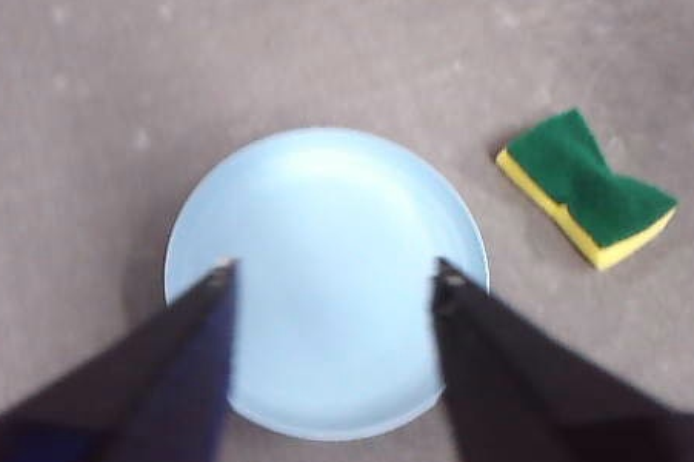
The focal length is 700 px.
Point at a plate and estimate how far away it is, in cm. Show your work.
Pixel: (326, 217)
Opposite edges: (257, 422), (382, 139)
Span in pixels = √((382 - 257)² + (422 - 139)²) = 309 px
Actual span ≈ 20.2 cm
Distance = focal length × actual span / span in pixels = 700 × 20.2 / 309 = 45.8 cm
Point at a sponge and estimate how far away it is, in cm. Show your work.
Pixel: (585, 188)
Opposite edges: (532, 127), (645, 244)
Span in pixels = √((645 - 532)² + (244 - 127)²) = 163 px
Actual span ≈ 10.7 cm
Distance = focal length × actual span / span in pixels = 700 × 10.7 / 163 = 46.0 cm
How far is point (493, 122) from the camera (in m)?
0.538
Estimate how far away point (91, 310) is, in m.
0.434
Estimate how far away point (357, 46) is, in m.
0.575
